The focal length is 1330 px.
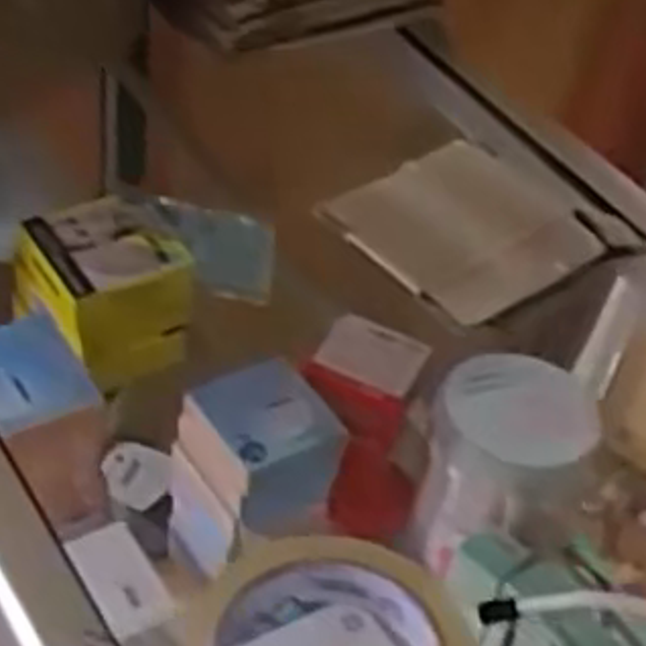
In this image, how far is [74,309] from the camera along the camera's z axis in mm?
823

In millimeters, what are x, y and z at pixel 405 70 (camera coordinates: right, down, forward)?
(49, -152, 814)

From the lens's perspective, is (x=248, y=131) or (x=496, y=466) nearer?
(x=496, y=466)

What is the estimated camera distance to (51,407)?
699 mm

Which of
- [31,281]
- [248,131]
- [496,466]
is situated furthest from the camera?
[248,131]

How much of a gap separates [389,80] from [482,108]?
11.6cm

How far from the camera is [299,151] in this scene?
959 mm

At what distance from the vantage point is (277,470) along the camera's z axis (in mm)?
674

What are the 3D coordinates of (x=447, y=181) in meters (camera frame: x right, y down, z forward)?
(0.059, -0.067, 0.640)

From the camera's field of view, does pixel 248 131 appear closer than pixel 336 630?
No

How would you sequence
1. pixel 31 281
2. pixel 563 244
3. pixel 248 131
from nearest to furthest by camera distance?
pixel 563 244, pixel 31 281, pixel 248 131

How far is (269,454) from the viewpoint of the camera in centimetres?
67.7

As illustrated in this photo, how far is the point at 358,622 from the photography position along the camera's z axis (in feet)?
2.360

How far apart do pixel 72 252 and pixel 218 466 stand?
209 mm

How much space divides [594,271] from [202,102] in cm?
44.6

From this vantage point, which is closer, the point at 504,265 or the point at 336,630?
the point at 504,265

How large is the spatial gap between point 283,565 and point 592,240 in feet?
0.755

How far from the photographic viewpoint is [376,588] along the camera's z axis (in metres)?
0.483

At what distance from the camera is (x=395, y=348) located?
2.423 ft

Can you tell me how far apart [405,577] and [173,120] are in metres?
0.630

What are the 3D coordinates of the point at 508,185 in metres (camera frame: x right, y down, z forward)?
(0.088, -0.065, 0.644)

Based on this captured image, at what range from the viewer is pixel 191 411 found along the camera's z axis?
0.696m

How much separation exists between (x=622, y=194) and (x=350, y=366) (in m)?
0.168
